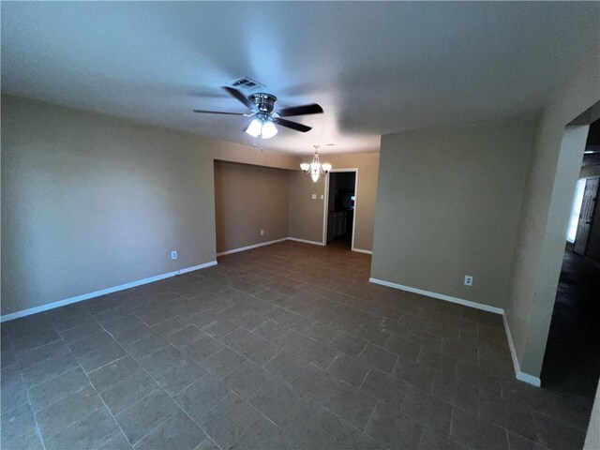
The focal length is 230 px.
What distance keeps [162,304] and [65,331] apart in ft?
2.89

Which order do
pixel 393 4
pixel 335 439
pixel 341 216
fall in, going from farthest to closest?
1. pixel 341 216
2. pixel 335 439
3. pixel 393 4

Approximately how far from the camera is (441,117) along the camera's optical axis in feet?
8.70

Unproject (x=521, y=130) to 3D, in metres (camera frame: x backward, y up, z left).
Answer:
(-2.61, 1.08, -2.55)

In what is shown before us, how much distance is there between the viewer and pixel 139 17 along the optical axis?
1213 millimetres

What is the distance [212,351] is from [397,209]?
303cm

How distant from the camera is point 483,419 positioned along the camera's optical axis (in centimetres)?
152

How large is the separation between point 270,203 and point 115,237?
11.7ft

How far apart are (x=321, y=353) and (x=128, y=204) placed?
3249mm

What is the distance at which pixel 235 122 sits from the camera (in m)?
3.03

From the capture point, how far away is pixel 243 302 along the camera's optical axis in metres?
3.04

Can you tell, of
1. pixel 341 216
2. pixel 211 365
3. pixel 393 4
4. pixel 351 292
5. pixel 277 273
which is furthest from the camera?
pixel 341 216

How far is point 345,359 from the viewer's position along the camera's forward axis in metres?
2.05

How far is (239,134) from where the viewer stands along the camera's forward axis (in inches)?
147

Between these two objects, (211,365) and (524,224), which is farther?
(524,224)

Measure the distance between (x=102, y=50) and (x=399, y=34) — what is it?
189 cm

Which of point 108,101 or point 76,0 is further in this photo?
point 108,101

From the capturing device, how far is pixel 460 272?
3094mm

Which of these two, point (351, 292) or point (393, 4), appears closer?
point (393, 4)

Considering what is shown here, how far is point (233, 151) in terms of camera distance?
454 centimetres

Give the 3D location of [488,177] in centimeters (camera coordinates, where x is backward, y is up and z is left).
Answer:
(-284, 59, -235)

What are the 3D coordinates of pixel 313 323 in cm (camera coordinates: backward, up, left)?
(-259, -113, -15)

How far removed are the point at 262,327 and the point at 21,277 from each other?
2747 mm
